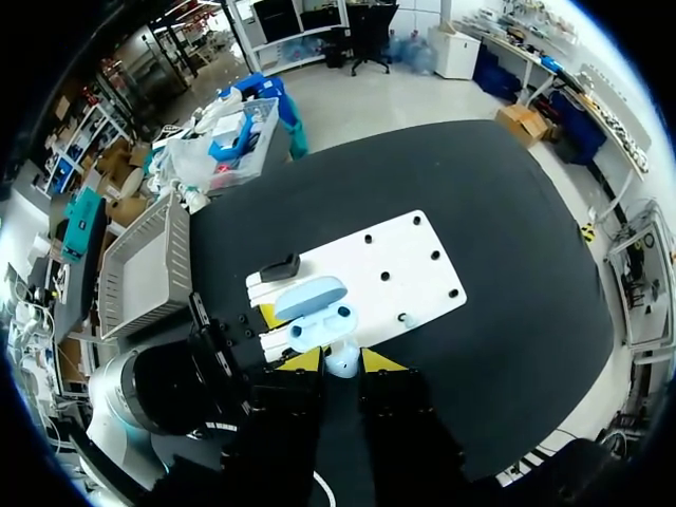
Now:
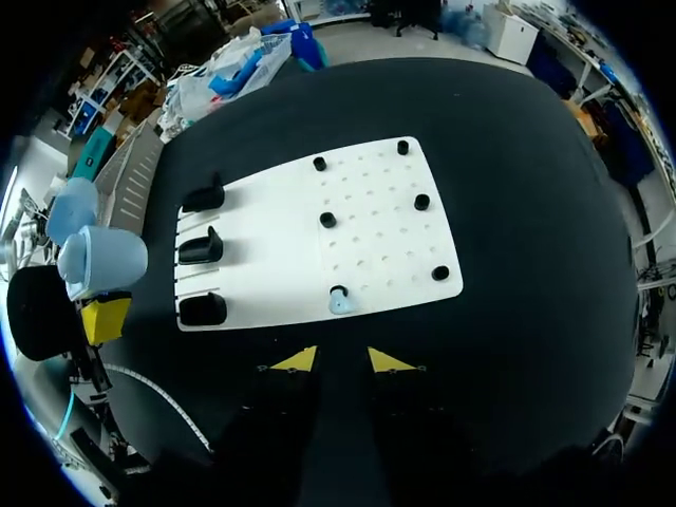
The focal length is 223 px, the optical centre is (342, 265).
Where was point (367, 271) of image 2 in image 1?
[415, 301]
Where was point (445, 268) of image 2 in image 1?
[455, 290]
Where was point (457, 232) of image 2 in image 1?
[459, 268]
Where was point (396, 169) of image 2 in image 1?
[416, 236]
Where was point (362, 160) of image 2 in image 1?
[395, 233]
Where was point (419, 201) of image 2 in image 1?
[434, 255]
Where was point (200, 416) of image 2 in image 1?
hidden
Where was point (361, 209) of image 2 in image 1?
[402, 266]
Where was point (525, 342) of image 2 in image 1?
[510, 319]
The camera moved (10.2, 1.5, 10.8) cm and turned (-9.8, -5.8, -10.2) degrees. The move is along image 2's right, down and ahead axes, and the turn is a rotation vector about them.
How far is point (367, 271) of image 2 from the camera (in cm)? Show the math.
Same point in image 1: (415, 301)
Lens distortion: small
Without the rotation = (415, 301) rotated by (9.8, 5.8, 10.2) degrees = (435, 278)
Parallax in x = 435 - 367 = 68 px
Pixels from centre = 435 - 342 = 93 px
Depth = (focal length * move right - pixels from centre * move ahead) / parallax = (223 * 10.2 - 93 * 10.8) / 68 = (2274.6 - 1004.4) / 68 = 1270.2 / 68 = 18.7 cm
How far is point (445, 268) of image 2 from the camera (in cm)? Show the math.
Same point in image 1: (455, 290)
Lens distortion: too large to triangulate
Depth by eye: about 15.9 cm
